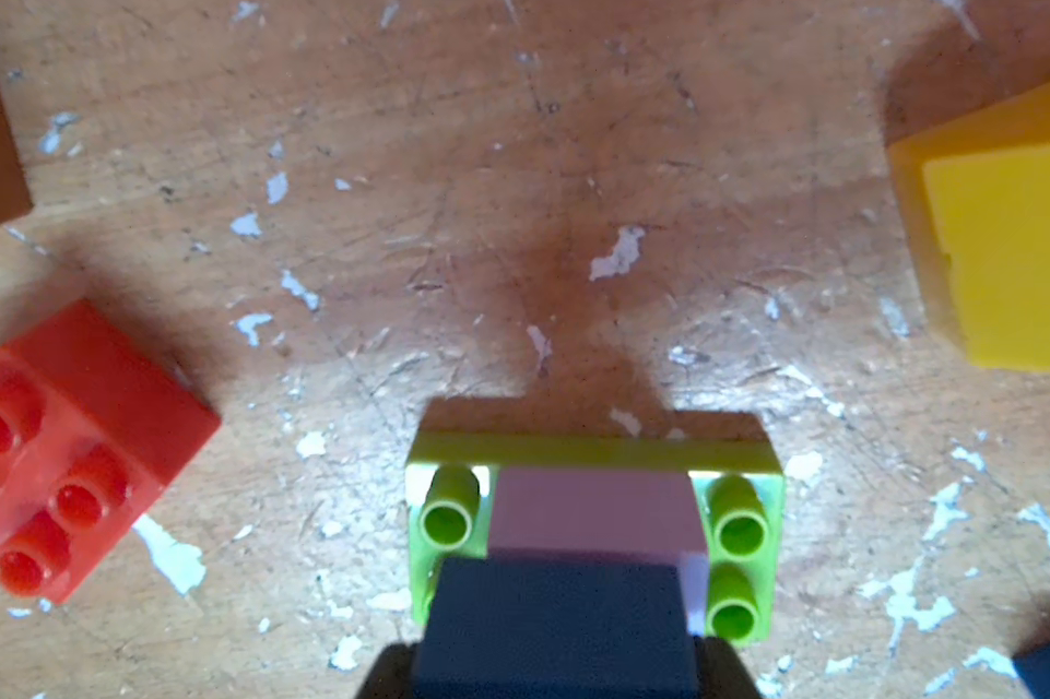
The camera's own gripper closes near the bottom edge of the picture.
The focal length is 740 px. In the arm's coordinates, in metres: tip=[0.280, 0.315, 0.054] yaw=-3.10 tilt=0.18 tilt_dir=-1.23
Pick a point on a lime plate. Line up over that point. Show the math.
Lime plate: pixel (740, 530)
Spot straight below the gripper: (561, 680)
Error right in the picture ~ 0.028 m
Error up in the picture ~ 0.001 m
Picture right, in the arm's axes = (cos(yaw), sin(yaw)) = (cos(-3.10), sin(-3.10)) = (-0.999, -0.042)
Picture up, in the arm's axes = (-sin(yaw), cos(yaw)) = (0.042, -0.999)
Move = error right * picture right + error up * picture up = 0.028 * (-0.999, -0.042) + 0.001 * (0.042, -0.999) = (-0.028, -0.002) m
Target = tip + move = (0.280, 0.315) + (-0.028, -0.002) = (0.252, 0.313) m
Distance to move = sqrt((-0.028)**2 + (-0.002)**2) = 0.028 m
Already lined up (within 0.02 m)? 0.028 >= 0.02, so no
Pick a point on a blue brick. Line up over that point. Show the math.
Blue brick: pixel (556, 678)
Spot straight below the gripper: (561, 680)
Error right in the picture ~ 0.000 m
Error up in the picture ~ 0.017 m
Picture right, in the arm's axes = (cos(yaw), sin(yaw)) = (cos(-3.10), sin(-3.10)) = (-0.999, -0.042)
Picture up, in the arm's axes = (-sin(yaw), cos(yaw)) = (0.042, -0.999)
Move = error right * picture right + error up * picture up = 0.000 * (-0.999, -0.042) + 0.017 * (0.042, -0.999) = (0.001, -0.017) m
Target = tip + move = (0.280, 0.315) + (0.001, -0.017) = (0.281, 0.298) m
Distance to move = sqrt(0.001**2 + (-0.017)**2) = 0.017 m
Already lined up (within 0.02 m)? 0.017 < 0.02, so yes
